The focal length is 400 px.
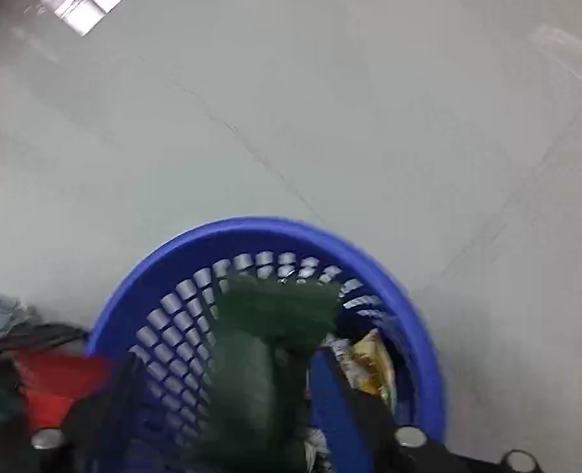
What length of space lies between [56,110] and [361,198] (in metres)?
0.940

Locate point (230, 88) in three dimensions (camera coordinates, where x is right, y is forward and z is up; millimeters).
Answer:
(-104, 688, 275)

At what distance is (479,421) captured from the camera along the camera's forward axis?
0.371 meters

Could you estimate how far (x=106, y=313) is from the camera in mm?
274

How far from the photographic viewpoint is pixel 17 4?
1948 millimetres

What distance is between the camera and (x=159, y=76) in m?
0.793

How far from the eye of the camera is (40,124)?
3.213ft

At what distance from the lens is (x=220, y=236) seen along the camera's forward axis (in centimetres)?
26.7

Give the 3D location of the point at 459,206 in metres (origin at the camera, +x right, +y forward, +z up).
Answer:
(0.214, 0.466, 0.040)

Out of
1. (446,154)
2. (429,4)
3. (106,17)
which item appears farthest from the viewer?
(106,17)

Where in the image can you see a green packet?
[262, 389]

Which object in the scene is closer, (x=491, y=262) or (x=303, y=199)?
(x=491, y=262)

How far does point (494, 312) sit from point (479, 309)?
0.75 inches

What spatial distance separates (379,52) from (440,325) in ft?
1.422

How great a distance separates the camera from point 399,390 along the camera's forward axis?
12.99 inches

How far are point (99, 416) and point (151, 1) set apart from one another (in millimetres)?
1224

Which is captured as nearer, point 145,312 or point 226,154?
point 145,312

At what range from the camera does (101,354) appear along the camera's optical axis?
0.889 ft
